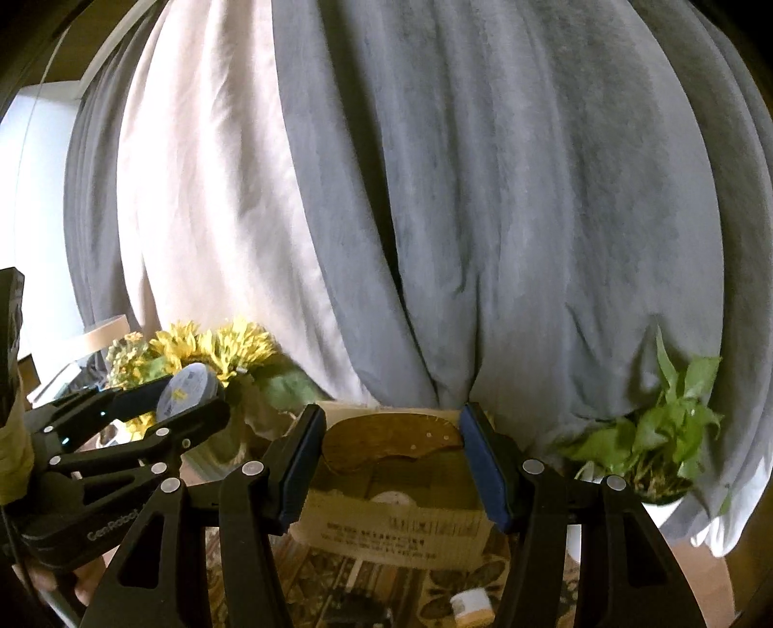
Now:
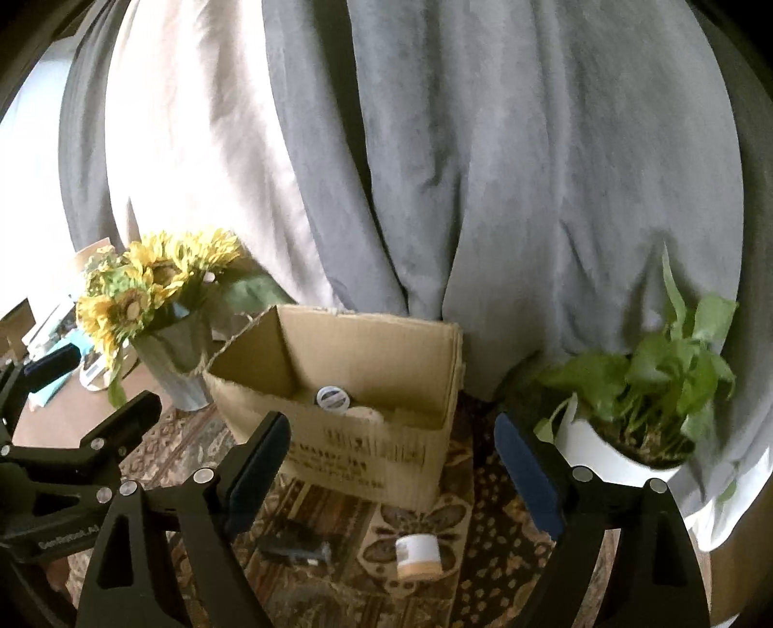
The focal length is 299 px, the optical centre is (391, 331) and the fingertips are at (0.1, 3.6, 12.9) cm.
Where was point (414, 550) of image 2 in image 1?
[468, 604]
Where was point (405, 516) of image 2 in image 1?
[453, 577]
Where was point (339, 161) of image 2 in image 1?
[377, 269]
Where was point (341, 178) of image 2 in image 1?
[380, 286]
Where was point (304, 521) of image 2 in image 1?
[362, 593]
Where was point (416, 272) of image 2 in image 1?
[446, 366]
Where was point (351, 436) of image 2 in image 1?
[415, 522]
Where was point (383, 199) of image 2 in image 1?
[417, 304]
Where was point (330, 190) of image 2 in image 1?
[369, 296]
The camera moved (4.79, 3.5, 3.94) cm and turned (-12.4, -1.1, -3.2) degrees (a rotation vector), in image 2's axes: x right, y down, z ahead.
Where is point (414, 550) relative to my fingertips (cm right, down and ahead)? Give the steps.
In image 1: (468, 604)
Lens distortion: too large to triangulate
Depth by eye ≈ 20.6 cm
Right of the camera ≈ 1.9 cm
Down from the camera ≈ 18.9 cm
Offset = (right, down, depth) - fingertips = (1.9, 18.9, 20.6) - (0.1, 3.6, 12.9) = (1.8, 15.3, 7.7) cm
Between the fingers? no
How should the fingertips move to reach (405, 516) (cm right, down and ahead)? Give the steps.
In image 1: (453, 577)
Lens distortion: too large to triangulate
Depth by eye ≈ 26.9 cm
Right of the camera ≈ 1.5 cm
Down from the camera ≈ 19.4 cm
Offset = (right, down, depth) - fingertips = (1.5, 19.4, 26.9) - (0.1, 3.6, 12.9) = (1.4, 15.8, 14.0) cm
Between the fingers? no
